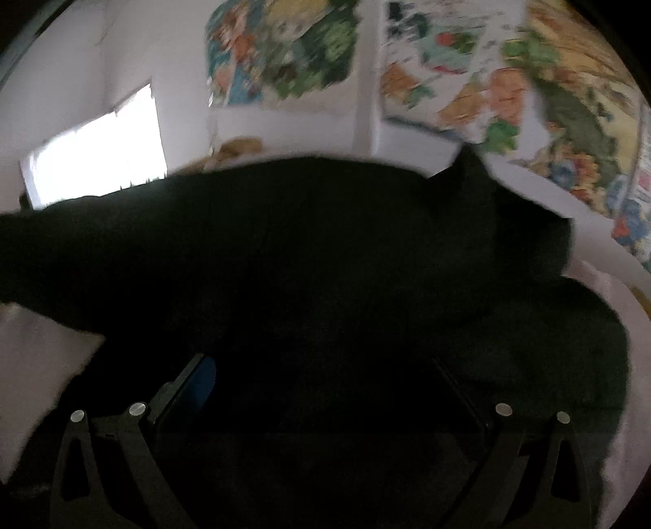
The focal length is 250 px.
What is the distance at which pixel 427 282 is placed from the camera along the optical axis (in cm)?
20.9

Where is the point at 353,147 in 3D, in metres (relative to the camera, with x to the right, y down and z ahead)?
(0.069, -0.290, 0.475)

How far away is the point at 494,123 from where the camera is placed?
286mm

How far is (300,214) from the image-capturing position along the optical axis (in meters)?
0.240

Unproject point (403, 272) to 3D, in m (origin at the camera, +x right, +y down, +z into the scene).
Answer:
(0.073, -0.010, 0.214)

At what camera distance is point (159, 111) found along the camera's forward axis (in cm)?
73.3

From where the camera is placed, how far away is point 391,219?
24.0 centimetres

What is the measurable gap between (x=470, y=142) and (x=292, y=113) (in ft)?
1.297

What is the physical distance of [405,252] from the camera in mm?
225

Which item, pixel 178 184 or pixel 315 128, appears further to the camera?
pixel 315 128

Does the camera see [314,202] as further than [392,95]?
No

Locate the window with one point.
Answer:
[98,159]

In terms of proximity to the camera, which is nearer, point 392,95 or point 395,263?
point 395,263

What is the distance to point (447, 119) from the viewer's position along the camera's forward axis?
0.328m

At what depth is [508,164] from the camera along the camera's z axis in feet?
1.041

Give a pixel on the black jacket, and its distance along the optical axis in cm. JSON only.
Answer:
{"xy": [309, 261], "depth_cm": 21.8}

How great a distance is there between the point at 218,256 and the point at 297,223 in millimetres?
81

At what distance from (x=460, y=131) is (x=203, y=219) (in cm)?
43.0

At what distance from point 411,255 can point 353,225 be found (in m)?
0.062
